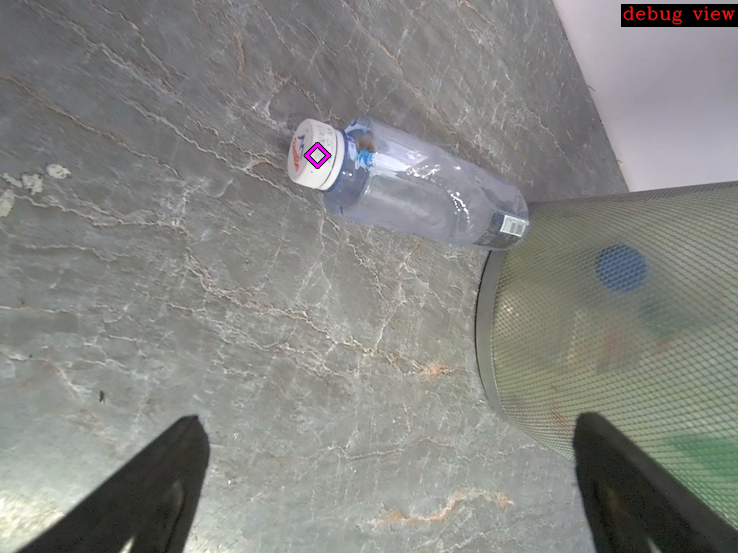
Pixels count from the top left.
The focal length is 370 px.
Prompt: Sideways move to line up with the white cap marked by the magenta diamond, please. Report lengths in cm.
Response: 2.9 left

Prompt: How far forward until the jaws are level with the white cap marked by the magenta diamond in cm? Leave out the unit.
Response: 11.7

